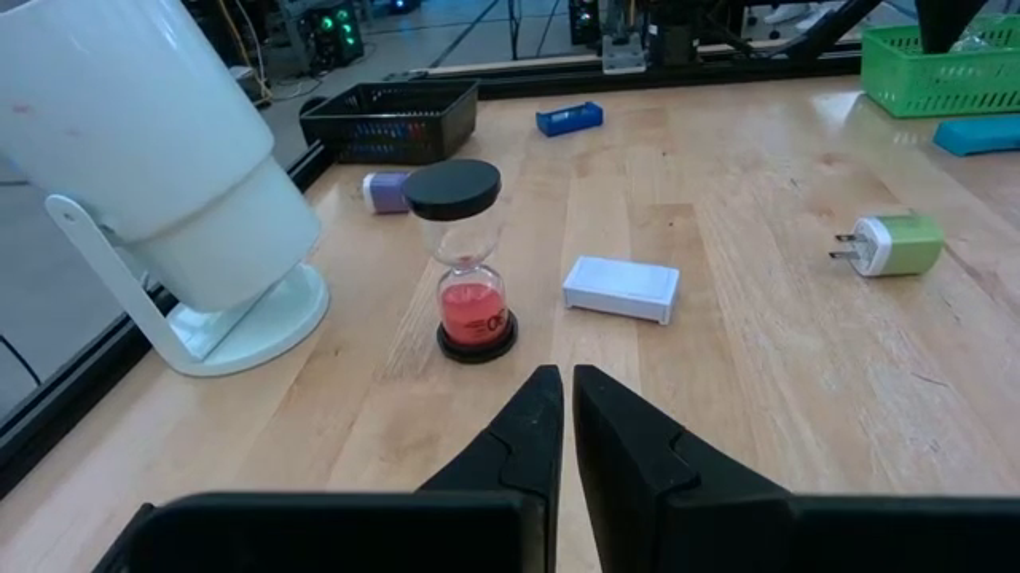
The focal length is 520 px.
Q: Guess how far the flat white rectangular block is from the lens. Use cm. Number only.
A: 29.0
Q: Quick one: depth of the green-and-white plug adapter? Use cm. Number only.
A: 27.8
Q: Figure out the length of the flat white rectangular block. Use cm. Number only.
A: 6.2
